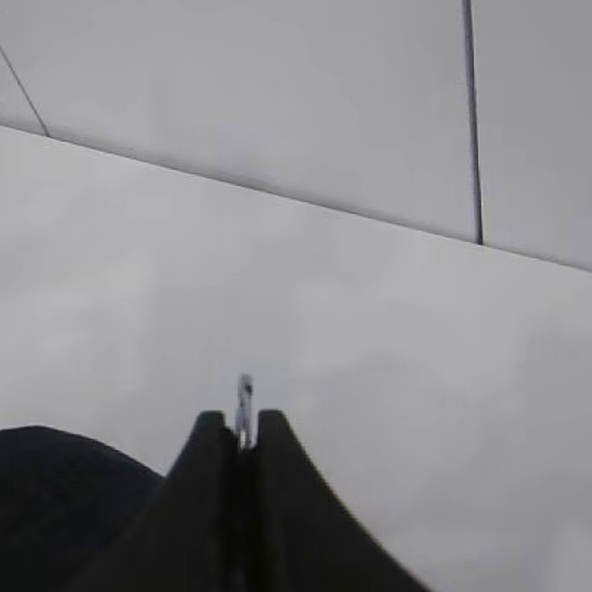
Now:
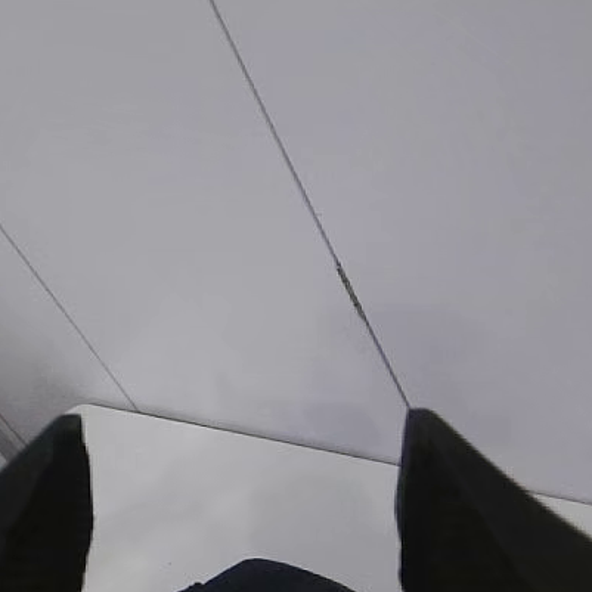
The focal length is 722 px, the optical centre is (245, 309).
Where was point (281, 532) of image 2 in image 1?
[229, 295]
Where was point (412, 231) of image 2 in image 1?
out of view
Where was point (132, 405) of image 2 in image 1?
[41, 125]
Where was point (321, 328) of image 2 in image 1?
out of view
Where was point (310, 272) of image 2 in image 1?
out of view
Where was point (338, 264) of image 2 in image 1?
out of view
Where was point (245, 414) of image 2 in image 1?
[196, 141]
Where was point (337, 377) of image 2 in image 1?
[356, 73]
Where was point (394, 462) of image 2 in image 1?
[400, 222]
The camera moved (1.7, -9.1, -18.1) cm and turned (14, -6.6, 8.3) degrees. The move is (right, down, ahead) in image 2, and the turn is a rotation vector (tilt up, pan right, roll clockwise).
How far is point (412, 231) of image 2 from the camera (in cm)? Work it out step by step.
Match in image 1: out of view, so can't triangulate
Depth ~ 41.5 cm
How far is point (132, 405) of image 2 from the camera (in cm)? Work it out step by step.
Match in image 1: (41, 125)
Lens distortion: small
With the camera's turn undone = (41, 125) rotated by (-14, 6.6, -8.3) degrees = (122, 331)
Shift in y = 331 - 405 = -74 px
Pixels from centre = 331 - 309 = 22 px
Depth = (focal length * move down - pixels from centre * move ahead) / shift = (722 * (-9.1) - 22 * (-18.1)) / (-74) = (-6570.2 - (-398.2)) / (-74) = -6172 / (-74) = 83.4 cm
